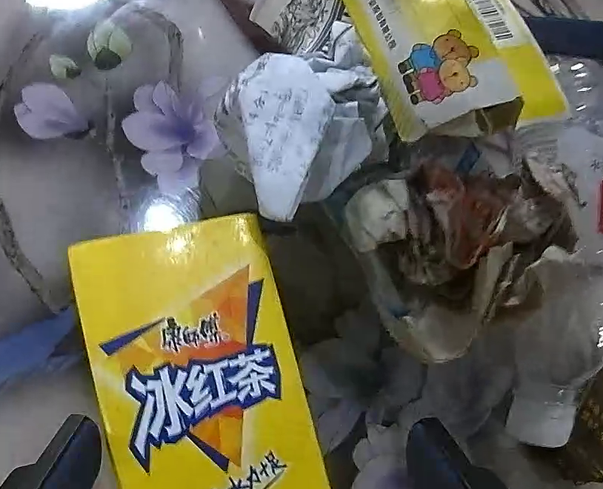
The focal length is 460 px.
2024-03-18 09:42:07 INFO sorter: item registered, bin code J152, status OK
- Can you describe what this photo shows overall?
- A cluttered collection of litter, including yellow cartons, crumpled paper and clear plastic, lies on a glossy surface decorated with purple flowers. Two dark gripper tips reach in from the bottom edge.
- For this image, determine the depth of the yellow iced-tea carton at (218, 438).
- It's 0.121 metres away.
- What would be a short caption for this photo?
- Assorted litter on a floral surface
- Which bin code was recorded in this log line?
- The recorded bin code was J152.
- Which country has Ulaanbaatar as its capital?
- Ulaanbaatar is the capital of Mongolia.
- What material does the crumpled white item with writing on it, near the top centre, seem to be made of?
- Paper
